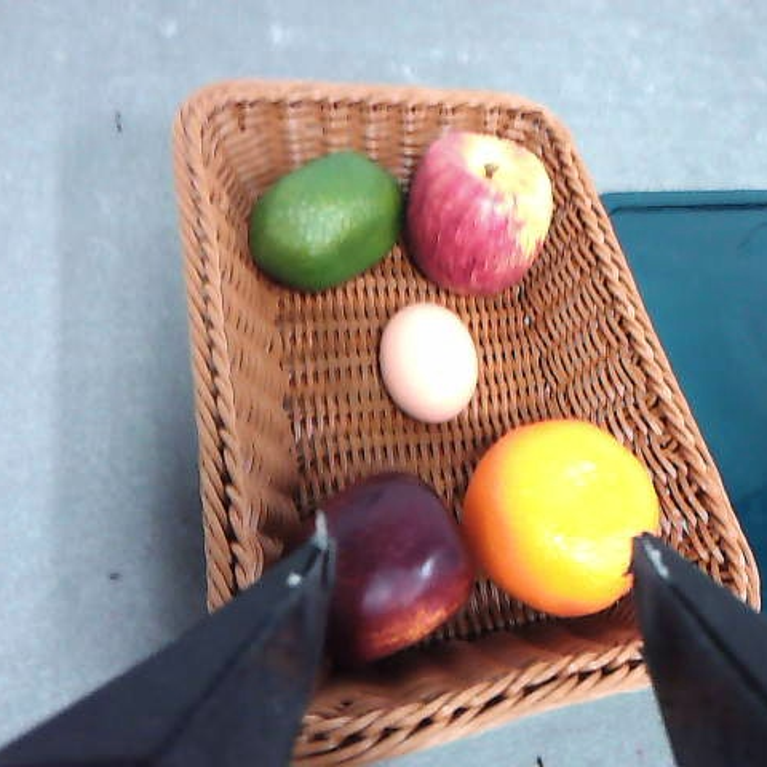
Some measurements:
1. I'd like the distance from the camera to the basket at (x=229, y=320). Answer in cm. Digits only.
28.9
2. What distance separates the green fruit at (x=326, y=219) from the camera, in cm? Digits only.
32.4
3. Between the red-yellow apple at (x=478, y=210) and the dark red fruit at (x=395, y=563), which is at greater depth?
red-yellow apple
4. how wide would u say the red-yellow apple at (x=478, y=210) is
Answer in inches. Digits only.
2.7
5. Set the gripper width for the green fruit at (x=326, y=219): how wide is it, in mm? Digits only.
53
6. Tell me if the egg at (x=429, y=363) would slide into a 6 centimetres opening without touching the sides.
Yes
